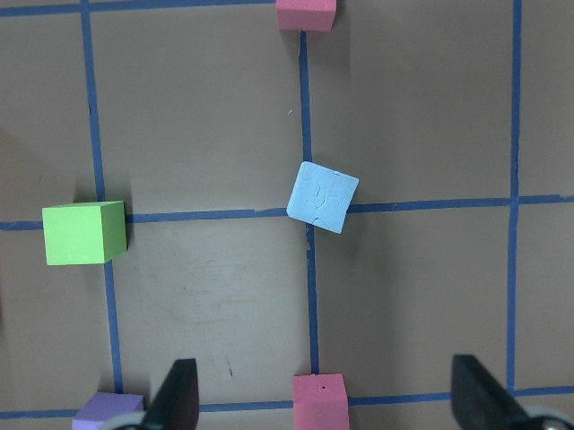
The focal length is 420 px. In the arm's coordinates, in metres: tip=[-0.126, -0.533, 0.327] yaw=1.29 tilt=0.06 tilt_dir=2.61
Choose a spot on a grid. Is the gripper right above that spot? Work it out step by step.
Grid: at (517, 201)
Going straight down, the gripper lands at: (298, 248)
Error right in the image ≈ 0.256 m
Error up in the image ≈ 0.050 m
Image right, in the arm's axes = (cos(yaw), sin(yaw)) = (cos(1.29), sin(1.29)) = (0.277, 0.961)
Image up, in the arm's axes = (-sin(yaw), cos(yaw)) = (-0.961, 0.277)
Move = error right × image right + error up × image up = 0.256 × (0.277, 0.961) + 0.050 × (-0.961, 0.277) = (0.023, 0.260) m
New position = tip + move = (-0.126, -0.533) + (0.023, 0.260) = (-0.103, -0.273) m
Length of the move = √(0.023² + 0.260²) = 0.261 m
Lined up (within 0.02 m)? 0.261 ≥ 0.02, so no
